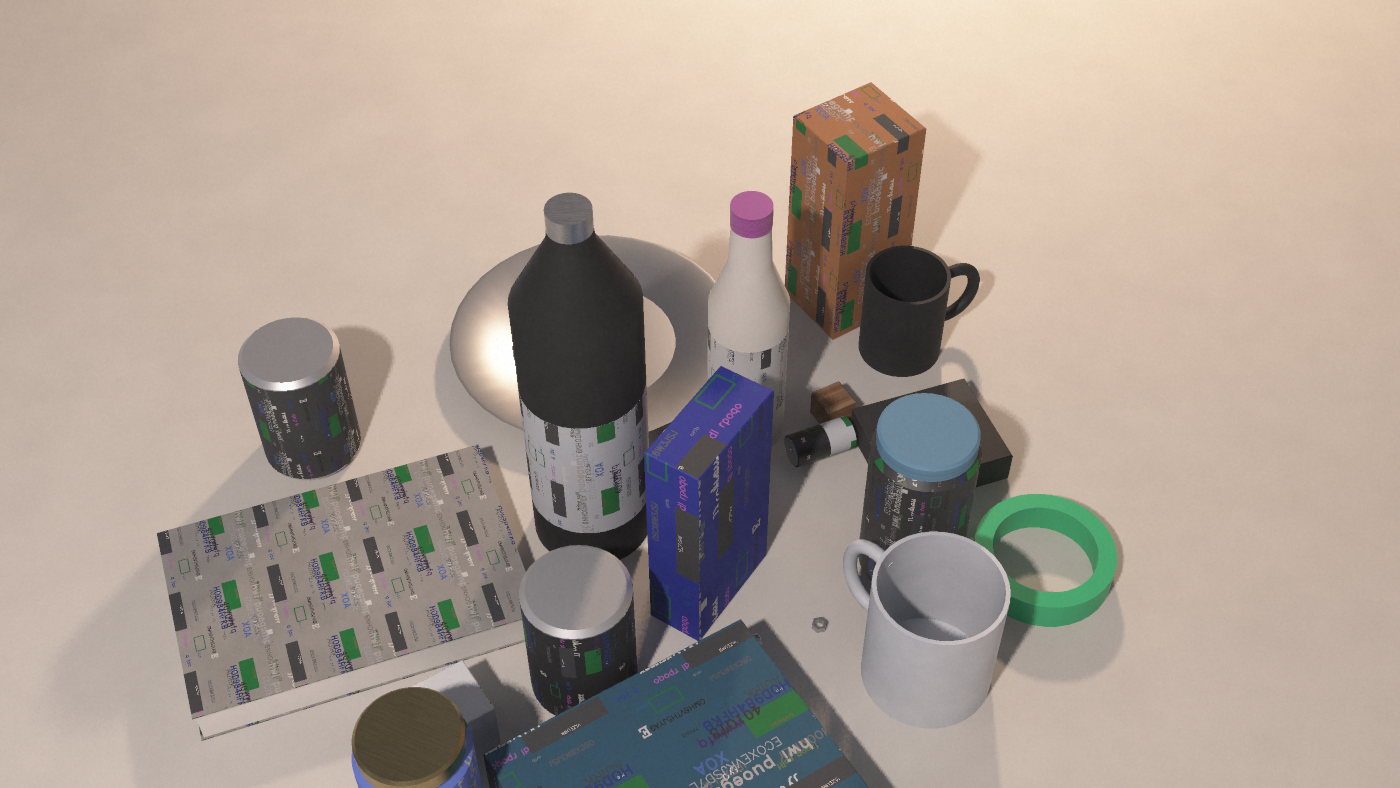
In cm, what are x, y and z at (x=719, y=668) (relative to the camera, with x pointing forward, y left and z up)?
(109.4, -1.3, -18.1)

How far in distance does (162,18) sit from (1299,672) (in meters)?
1.234

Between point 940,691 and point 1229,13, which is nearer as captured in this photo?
point 940,691

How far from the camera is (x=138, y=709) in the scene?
3.737ft

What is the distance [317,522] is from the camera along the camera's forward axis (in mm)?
1210

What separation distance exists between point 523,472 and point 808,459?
220 mm

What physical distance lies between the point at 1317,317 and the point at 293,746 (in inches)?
35.03

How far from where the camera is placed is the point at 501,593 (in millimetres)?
1168

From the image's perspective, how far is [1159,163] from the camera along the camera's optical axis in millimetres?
1522

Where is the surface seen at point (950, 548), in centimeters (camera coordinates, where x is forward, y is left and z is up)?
(111.8, -16.9, -10.4)

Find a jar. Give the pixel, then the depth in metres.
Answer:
(920, 471), 1.092 metres

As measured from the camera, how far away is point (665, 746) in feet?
3.462

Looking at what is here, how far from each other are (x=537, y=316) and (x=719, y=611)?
27.3 centimetres

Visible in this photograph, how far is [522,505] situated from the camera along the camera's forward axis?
1257 millimetres

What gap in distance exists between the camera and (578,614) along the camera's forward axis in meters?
1.059

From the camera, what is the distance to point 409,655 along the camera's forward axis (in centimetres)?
114.0

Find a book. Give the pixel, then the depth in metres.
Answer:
[341,590], 1.170 metres

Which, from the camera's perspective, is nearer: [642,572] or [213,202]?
[642,572]

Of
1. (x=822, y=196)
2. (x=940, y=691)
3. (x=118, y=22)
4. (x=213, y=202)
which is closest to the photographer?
(x=940, y=691)
